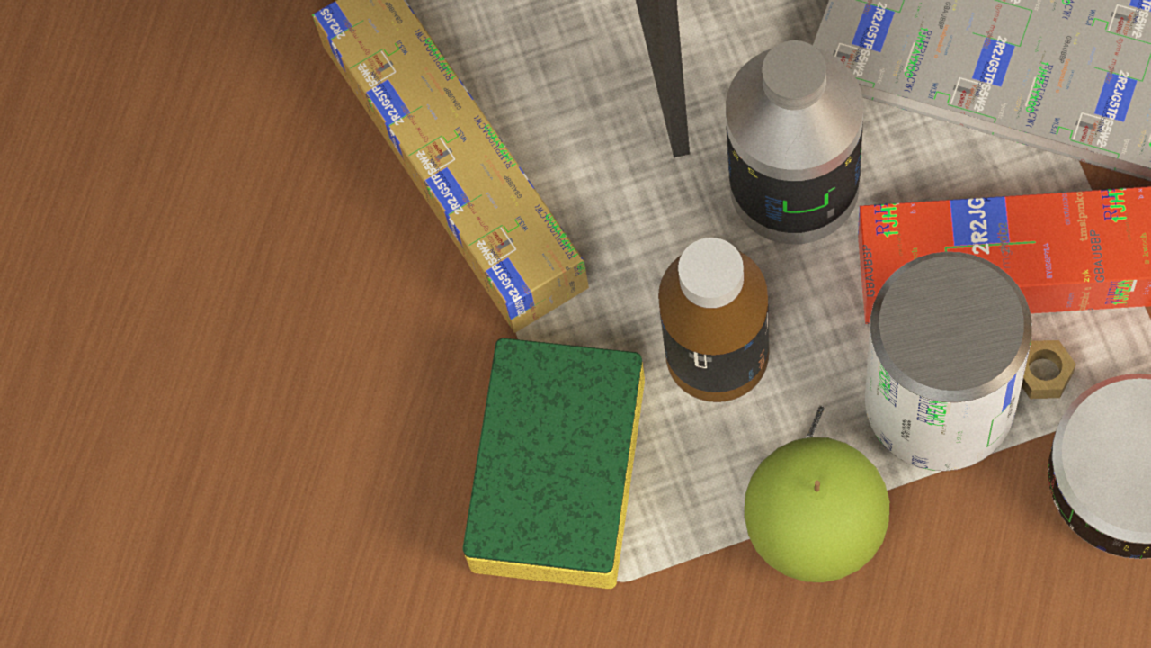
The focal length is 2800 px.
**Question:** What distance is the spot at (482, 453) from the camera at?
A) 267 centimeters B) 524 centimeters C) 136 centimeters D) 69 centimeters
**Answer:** C

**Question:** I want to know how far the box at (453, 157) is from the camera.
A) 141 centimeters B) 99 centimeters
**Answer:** A

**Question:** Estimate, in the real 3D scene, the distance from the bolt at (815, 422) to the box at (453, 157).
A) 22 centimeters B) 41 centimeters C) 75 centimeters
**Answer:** A

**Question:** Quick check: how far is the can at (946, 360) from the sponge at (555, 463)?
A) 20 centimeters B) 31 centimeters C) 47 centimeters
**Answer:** A

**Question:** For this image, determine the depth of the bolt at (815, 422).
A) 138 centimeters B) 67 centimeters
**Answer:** A

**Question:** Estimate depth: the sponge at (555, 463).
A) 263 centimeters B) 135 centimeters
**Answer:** B

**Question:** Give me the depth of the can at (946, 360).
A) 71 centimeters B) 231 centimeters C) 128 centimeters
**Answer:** C

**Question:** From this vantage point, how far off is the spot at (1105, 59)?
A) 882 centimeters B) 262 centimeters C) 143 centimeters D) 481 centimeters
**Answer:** C

